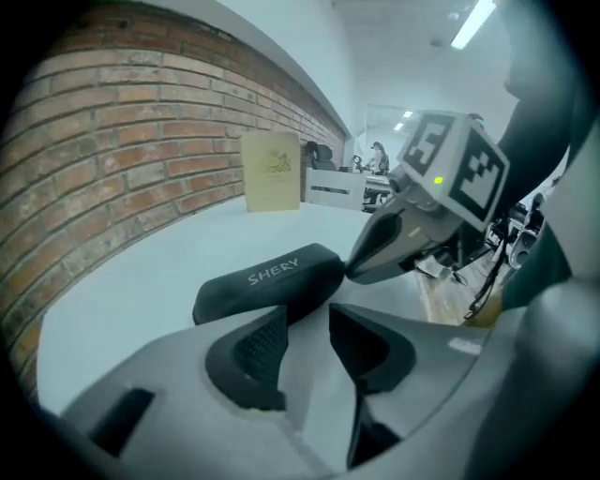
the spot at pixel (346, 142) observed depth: 2.316 m
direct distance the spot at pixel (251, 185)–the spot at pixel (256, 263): 0.252 m
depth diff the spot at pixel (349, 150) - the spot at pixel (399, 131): -0.699 m
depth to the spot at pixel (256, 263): 0.220 m
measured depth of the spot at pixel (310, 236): 0.297 m
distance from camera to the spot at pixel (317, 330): 0.130 m
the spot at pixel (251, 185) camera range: 0.370 m
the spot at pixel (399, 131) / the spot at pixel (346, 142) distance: 2.483 m
